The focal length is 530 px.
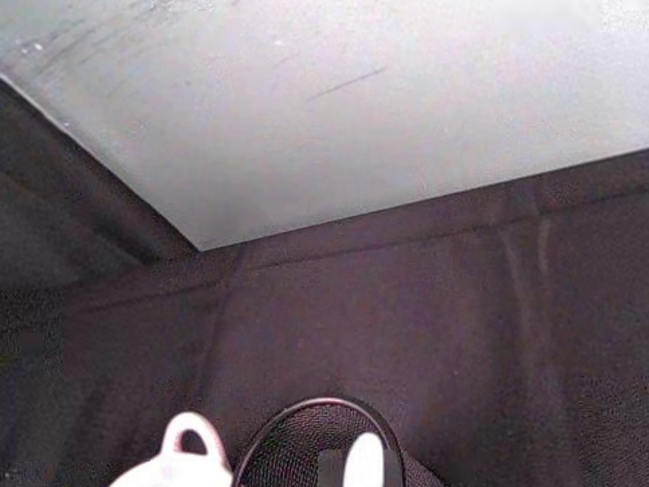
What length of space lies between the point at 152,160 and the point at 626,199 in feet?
2.538

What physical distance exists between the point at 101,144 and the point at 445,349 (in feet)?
2.529

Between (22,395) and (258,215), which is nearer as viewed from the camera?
(22,395)

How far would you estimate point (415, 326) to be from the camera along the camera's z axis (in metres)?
0.378

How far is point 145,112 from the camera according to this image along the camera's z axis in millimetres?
842

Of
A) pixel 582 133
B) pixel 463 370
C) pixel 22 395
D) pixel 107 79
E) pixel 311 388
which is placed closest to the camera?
pixel 463 370

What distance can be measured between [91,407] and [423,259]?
356 millimetres

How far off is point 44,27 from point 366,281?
0.628 m

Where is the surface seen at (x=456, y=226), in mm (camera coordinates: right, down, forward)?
(102, -13, 411)

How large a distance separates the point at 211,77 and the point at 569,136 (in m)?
0.515

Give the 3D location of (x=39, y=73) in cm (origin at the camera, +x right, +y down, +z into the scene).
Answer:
(-43.7, -26.1, 81.4)

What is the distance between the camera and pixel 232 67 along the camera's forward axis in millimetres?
748

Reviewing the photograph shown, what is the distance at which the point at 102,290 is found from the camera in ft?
2.078

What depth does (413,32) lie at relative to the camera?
2.182 feet

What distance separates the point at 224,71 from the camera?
0.756 metres

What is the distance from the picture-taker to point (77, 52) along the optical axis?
0.771m

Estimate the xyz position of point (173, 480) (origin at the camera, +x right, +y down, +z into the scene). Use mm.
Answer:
(-99, 157, 339)

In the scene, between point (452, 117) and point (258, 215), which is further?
point (258, 215)

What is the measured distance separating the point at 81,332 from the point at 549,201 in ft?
1.680

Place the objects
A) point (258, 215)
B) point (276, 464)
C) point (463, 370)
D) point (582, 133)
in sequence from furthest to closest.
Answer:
point (258, 215)
point (582, 133)
point (463, 370)
point (276, 464)

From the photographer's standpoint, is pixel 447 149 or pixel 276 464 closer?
pixel 276 464

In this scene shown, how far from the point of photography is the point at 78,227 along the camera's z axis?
37.55 inches

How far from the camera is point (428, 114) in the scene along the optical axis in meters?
0.760
